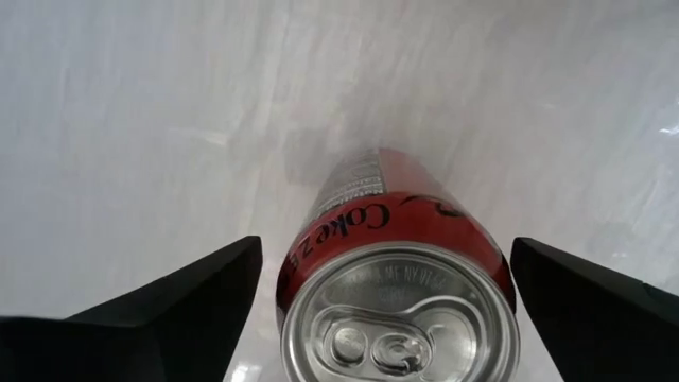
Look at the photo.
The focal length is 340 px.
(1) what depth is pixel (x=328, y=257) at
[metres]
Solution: Around 0.083 m.
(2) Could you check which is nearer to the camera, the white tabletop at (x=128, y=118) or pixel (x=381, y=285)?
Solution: Pixel (x=381, y=285).
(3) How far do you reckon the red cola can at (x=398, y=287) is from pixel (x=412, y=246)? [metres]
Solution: Around 0.011 m.
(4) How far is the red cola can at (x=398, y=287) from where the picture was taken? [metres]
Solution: Around 0.082 m.
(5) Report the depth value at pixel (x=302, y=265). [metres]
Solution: Around 0.088 m.
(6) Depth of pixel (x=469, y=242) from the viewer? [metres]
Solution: Around 0.085 m.
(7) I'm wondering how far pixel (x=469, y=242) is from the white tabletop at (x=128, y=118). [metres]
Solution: Around 0.192 m.
